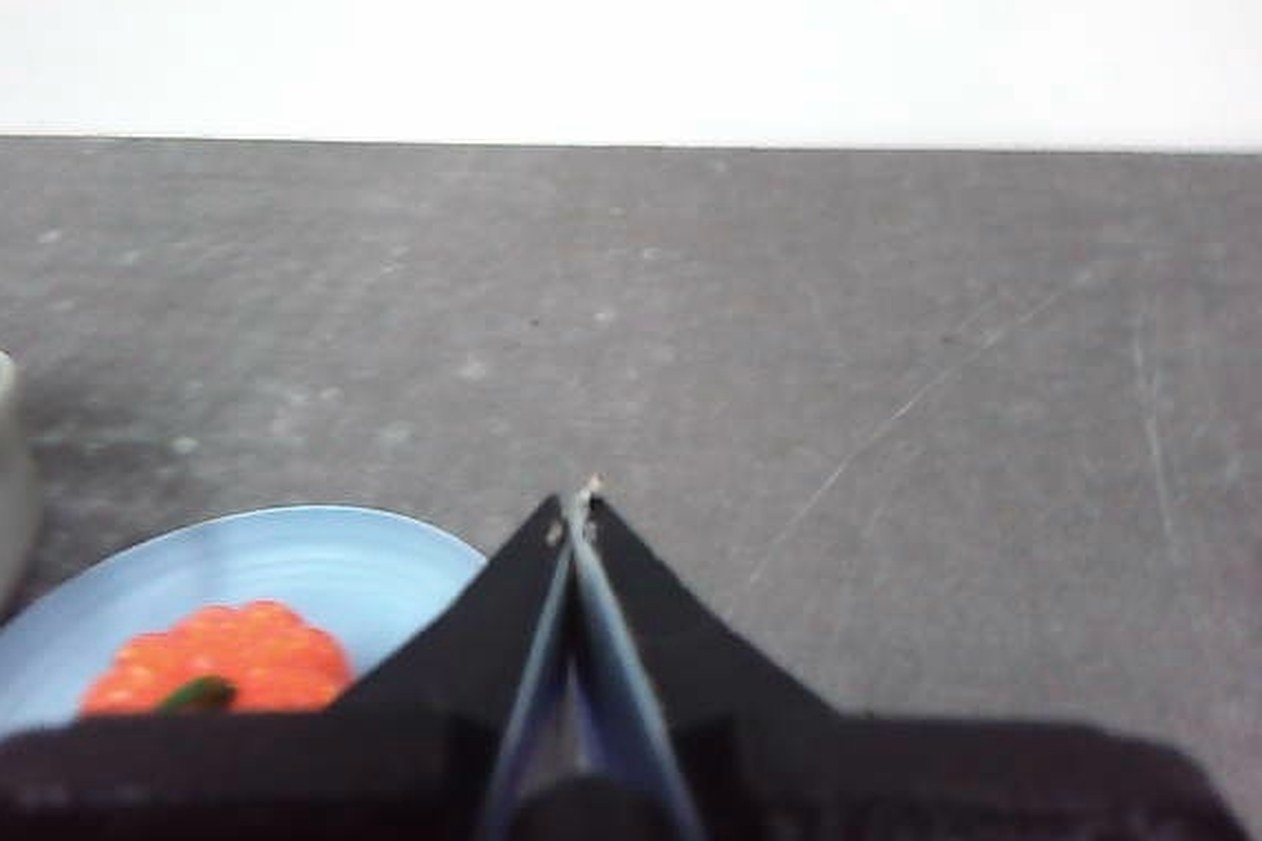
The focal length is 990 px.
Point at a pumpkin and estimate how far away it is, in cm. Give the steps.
Location: (215, 665)
Edges: (112, 660), (345, 653)
Size in pixels = √((345 − 112)² + (660 − 653)²) = 233 px
True size ≈ 6.7 cm
Distance = focal length × true size / size in pixels = 990 × 6.7 / 233 = 28.5 cm
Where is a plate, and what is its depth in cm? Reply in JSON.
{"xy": [325, 563], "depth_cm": 39.1}
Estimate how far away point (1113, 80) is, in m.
0.71
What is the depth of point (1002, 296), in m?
0.56
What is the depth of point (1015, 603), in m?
0.37
